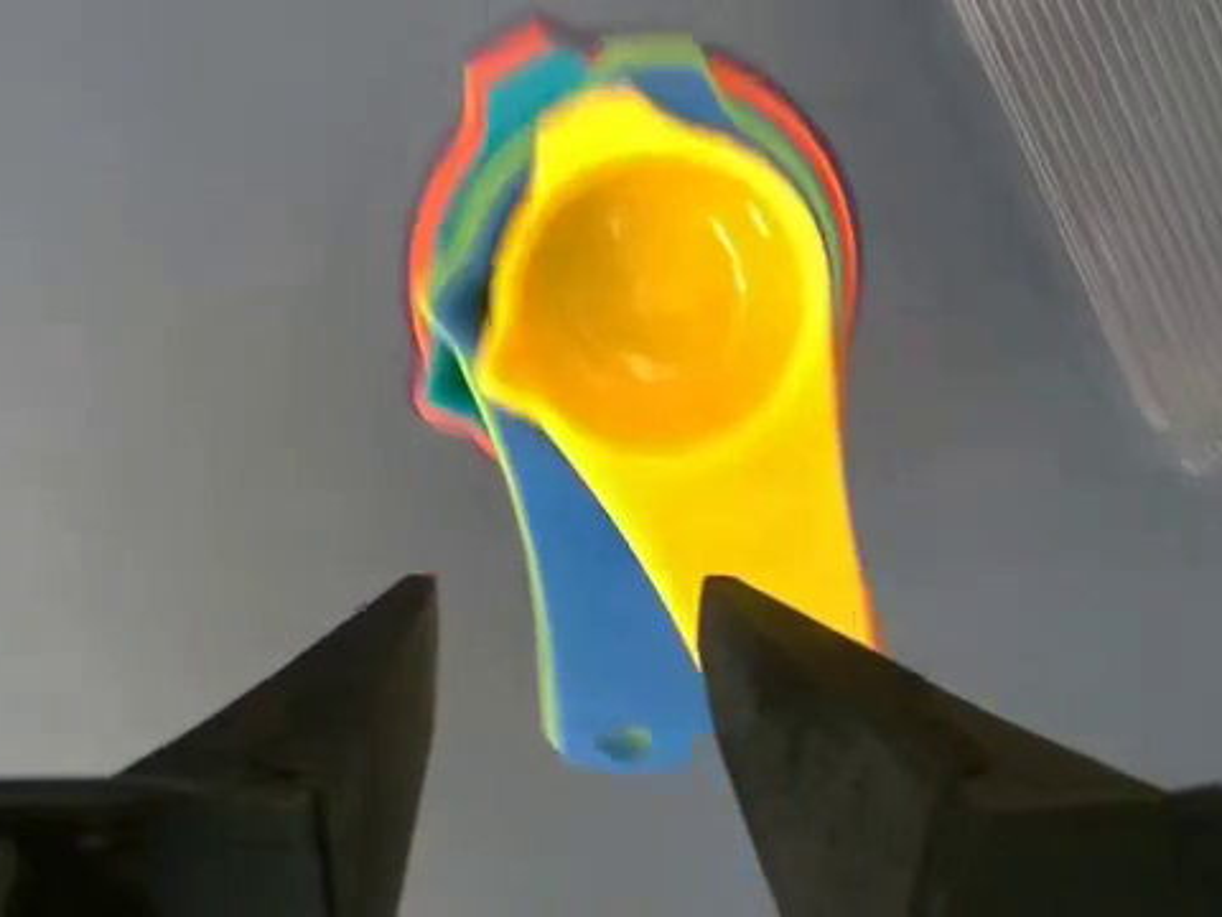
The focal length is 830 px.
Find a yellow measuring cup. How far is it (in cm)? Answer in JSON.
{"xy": [655, 352], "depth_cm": 13.5}
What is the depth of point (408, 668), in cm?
8.4
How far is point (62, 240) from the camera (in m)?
0.207
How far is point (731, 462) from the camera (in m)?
0.131
